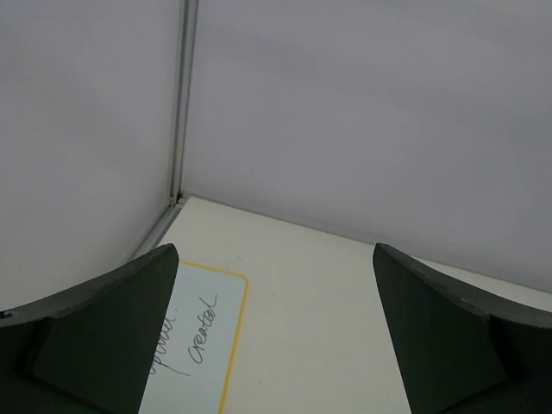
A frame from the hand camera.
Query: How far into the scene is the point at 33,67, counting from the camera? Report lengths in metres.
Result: 0.353 m, roughly.
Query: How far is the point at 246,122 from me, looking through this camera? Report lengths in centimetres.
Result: Depth: 79.4 cm.
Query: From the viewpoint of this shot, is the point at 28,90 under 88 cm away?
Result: yep
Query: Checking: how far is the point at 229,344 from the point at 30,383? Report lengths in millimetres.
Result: I get 525 mm.
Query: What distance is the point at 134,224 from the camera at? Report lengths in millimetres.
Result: Its depth is about 714 mm.
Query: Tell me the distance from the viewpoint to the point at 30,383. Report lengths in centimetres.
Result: 6.4 cm.
